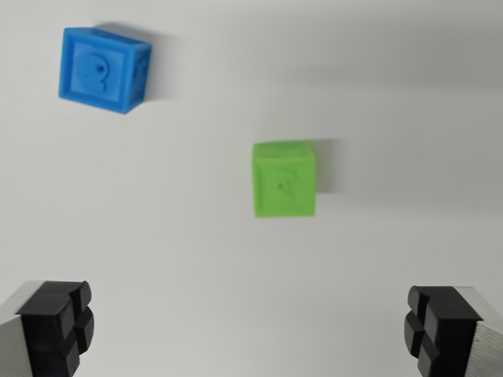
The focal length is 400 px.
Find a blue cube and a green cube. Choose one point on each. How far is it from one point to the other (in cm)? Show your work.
Blue cube: at (104, 70), depth ≈ 30.9 cm
Green cube: at (284, 179), depth ≈ 33.6 cm
Offset across the image ≈ 16.4 cm
Depth offset = 33.6 - 30.9 = 2.7 cm
Straight-line distance = sqrt(offset across the image^2 + depth offset^2) = sqrt(16.4^2 + 2.7^2) = 16.6 cm
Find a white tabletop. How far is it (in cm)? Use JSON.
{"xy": [196, 259], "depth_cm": 42.3}
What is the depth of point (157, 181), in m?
0.393
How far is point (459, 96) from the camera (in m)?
0.357
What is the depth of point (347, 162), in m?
0.381
